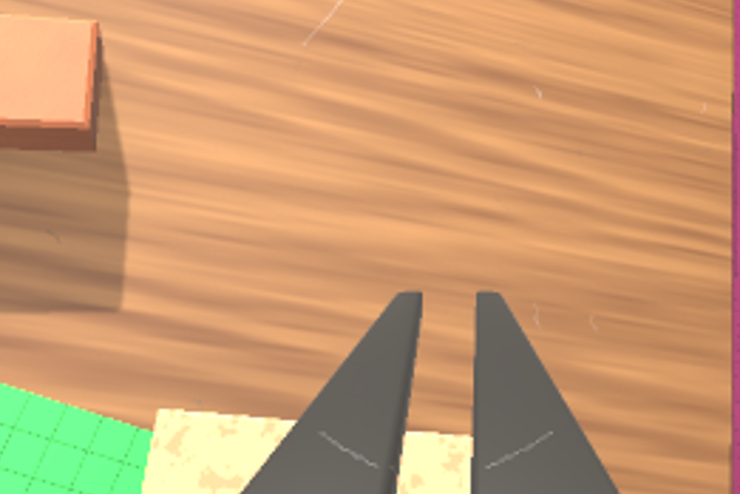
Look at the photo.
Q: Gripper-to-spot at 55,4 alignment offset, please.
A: left: 0.127 m / up: 0.022 m
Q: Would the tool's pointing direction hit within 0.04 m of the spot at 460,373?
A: no
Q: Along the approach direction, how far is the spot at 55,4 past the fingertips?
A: ~0.148 m
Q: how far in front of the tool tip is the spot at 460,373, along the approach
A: ~0.120 m
